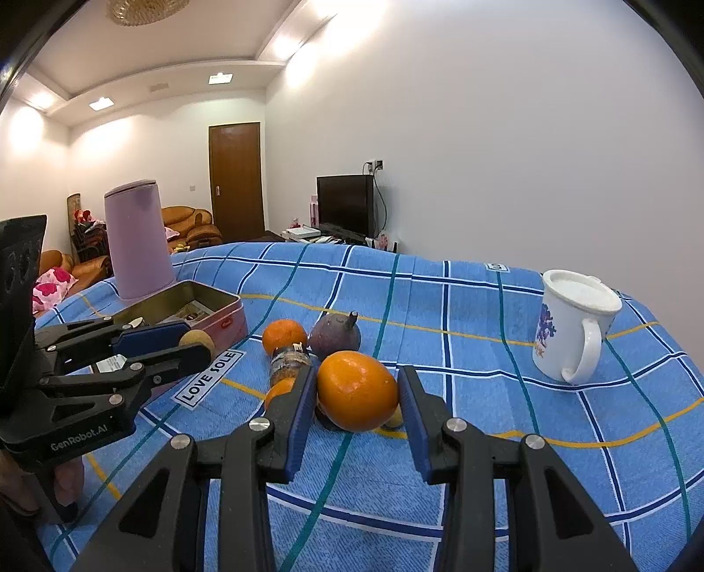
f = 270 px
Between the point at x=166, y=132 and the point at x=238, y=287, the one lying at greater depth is the point at x=166, y=132.
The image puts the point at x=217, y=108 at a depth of 309.5 cm.
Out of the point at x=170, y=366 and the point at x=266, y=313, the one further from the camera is the point at x=266, y=313.
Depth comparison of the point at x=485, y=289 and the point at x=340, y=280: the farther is the point at x=340, y=280.
